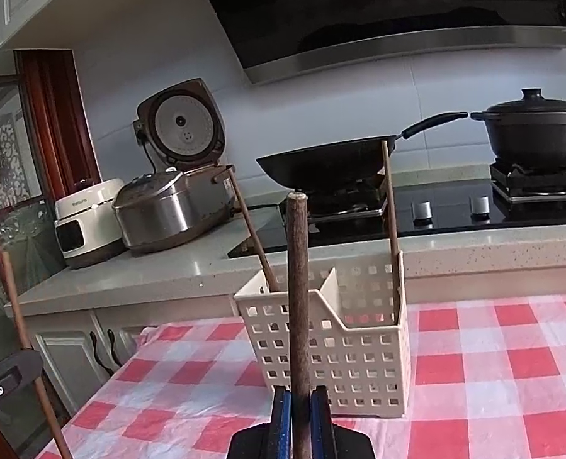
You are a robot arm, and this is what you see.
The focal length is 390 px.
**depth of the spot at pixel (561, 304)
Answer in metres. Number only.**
0.443

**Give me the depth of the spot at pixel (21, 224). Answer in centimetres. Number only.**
136.1

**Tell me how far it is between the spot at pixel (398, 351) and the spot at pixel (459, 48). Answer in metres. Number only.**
0.879

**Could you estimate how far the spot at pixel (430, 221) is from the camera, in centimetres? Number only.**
61.9

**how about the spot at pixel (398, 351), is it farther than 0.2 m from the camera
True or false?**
True.

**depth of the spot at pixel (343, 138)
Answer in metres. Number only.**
1.100

